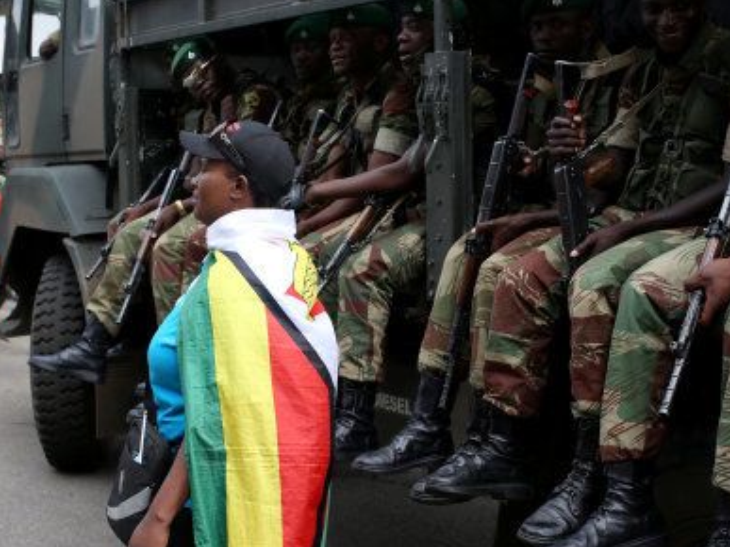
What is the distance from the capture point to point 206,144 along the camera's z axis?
267cm

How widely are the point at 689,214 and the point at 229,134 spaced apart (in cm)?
123

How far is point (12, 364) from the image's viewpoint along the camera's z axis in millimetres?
9474

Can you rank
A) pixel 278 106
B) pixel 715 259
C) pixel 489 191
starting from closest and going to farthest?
1. pixel 715 259
2. pixel 489 191
3. pixel 278 106

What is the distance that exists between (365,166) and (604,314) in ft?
6.03

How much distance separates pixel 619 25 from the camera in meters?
4.11

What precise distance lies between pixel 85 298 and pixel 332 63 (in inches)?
61.5

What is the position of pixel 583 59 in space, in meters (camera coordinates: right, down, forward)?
(0.66, -0.65, 3.97)

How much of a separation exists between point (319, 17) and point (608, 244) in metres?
2.09

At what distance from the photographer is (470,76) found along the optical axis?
12.2ft

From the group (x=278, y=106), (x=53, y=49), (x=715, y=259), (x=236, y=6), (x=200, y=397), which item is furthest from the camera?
(x=53, y=49)

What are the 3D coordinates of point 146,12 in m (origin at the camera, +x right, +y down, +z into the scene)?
(-0.89, -1.07, 5.34)

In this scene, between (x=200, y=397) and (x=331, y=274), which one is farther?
(x=331, y=274)

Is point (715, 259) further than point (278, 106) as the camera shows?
No

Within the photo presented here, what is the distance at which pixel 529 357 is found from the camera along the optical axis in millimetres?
3232

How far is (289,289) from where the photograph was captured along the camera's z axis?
2480mm

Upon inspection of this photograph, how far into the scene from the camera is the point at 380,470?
11.8ft

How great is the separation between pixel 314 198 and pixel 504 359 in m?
1.30

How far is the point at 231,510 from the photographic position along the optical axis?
7.77ft

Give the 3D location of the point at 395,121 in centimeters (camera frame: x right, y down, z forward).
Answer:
(10, -50, 431)

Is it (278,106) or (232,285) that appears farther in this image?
(278,106)

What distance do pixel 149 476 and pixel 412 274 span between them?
153cm

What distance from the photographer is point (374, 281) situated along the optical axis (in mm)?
3920
